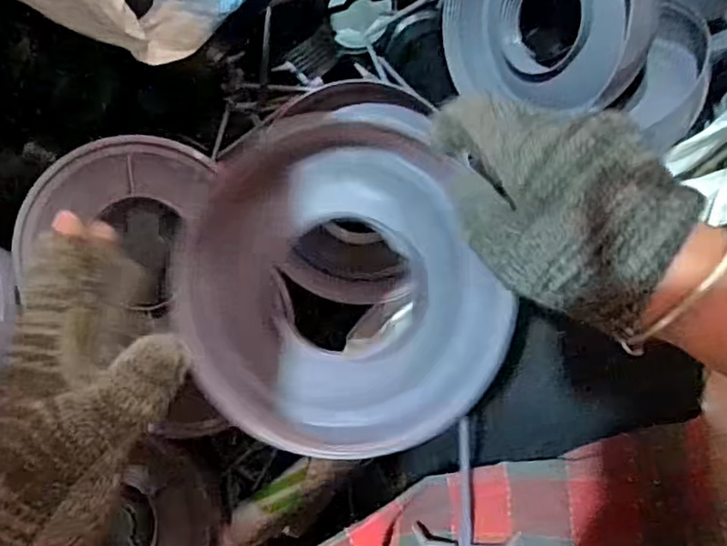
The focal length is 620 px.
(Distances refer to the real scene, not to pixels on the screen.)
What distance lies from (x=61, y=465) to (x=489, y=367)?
0.19 m

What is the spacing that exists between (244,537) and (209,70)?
386 millimetres

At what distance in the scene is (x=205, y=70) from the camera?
52.2 centimetres

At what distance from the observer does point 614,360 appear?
14.97 inches

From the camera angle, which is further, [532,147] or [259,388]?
[259,388]

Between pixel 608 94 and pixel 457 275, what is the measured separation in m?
0.20

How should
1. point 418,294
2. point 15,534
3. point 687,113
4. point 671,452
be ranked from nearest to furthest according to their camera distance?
point 15,534
point 418,294
point 671,452
point 687,113

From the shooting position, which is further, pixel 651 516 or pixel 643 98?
pixel 643 98

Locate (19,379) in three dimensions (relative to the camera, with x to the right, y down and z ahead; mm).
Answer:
(-143, 44, 252)

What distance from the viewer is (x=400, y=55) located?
0.54 metres

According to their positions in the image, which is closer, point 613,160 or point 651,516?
point 613,160

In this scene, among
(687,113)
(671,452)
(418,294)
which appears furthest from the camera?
(687,113)

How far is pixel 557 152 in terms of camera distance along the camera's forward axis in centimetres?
23.0

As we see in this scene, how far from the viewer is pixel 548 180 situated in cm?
23.3

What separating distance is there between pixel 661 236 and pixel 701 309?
3.9cm

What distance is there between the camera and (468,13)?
0.51 meters

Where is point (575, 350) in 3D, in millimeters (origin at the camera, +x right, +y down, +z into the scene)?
(134, 49, 394)

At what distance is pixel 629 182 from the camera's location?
23.7cm

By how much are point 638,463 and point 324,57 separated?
41.0cm

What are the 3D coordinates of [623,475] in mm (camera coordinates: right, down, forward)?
(176, 137, 422)

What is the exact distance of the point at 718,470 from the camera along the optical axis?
0.39 m

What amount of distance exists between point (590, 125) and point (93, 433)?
0.727 feet

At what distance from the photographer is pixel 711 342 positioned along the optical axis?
25.0 cm
